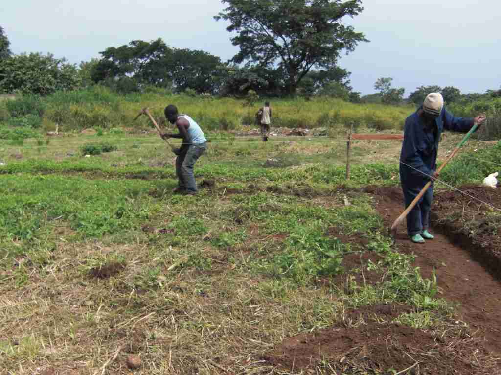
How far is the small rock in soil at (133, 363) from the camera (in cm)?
290.8
